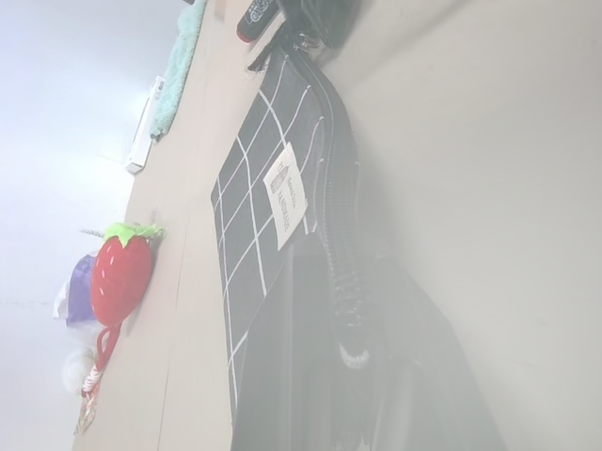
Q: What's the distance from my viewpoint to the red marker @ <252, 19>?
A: 306 mm.
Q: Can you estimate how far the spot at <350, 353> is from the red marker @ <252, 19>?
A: 317 mm.
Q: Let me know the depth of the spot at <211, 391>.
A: 204 mm.
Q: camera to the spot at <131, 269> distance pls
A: 380 mm.
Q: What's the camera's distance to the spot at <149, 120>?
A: 680 mm.
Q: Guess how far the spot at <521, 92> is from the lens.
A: 97 mm.
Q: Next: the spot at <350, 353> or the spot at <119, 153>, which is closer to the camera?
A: The spot at <350, 353>.
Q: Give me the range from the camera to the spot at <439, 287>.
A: 99 mm.
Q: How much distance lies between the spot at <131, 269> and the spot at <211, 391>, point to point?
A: 220 mm.
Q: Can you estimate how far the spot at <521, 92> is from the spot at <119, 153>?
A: 788 mm.
